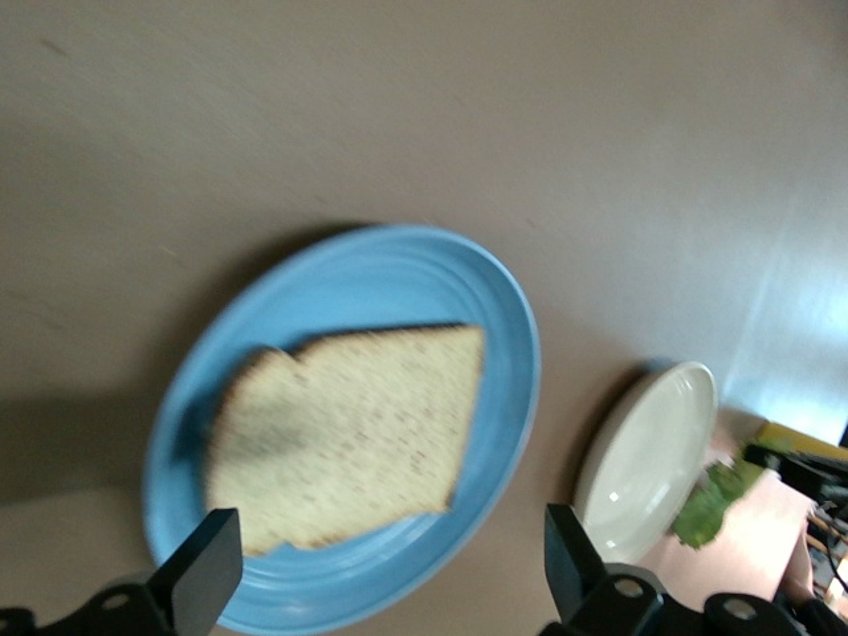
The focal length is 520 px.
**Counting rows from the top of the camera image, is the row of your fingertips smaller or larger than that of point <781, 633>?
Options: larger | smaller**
smaller

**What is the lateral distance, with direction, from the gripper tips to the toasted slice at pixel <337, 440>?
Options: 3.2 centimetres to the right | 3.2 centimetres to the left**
3.2 centimetres to the left

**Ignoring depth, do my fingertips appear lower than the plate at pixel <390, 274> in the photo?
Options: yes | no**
yes

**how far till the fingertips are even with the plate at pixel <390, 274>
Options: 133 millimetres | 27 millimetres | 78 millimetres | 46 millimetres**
78 millimetres

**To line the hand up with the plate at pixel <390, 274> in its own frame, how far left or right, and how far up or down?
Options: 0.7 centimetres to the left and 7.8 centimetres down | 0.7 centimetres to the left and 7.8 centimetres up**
0.7 centimetres to the left and 7.8 centimetres up

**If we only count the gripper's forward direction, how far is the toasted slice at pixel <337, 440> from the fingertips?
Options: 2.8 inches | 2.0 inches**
2.8 inches

